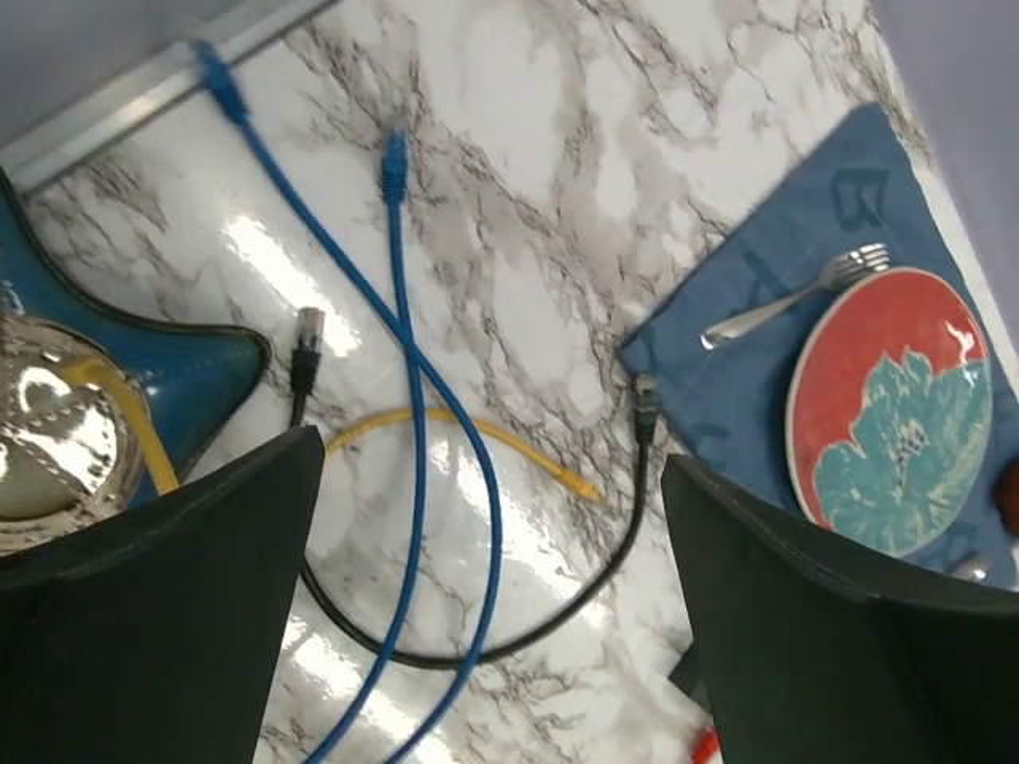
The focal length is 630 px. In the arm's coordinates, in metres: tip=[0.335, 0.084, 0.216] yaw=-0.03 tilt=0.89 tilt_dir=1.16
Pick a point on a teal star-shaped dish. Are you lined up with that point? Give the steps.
Teal star-shaped dish: at (160, 350)
Going straight down, the gripper lands at: (342, 401)
Offset right in the picture ≈ -0.082 m
Offset up in the picture ≈ 0.028 m
Picture right, in the arm's axes = (cos(yaw), sin(yaw)) = (cos(-0.03), sin(-0.03)) = (1.000, -0.030)
Picture up, in the arm's axes = (-sin(yaw), cos(yaw)) = (0.030, 1.000)
Move = offset right × picture right + offset up × picture up = -0.082 × (1.000, -0.030) + 0.028 × (0.030, 1.000) = (-0.081, 0.030) m
Target = tip + move = (0.335, 0.084) + (-0.081, 0.030) = (0.254, 0.114) m
Length of the move = √((-0.081)² + 0.030²) = 0.086 m
Lined up (within 0.02 m)? 0.086 ≥ 0.02, so no
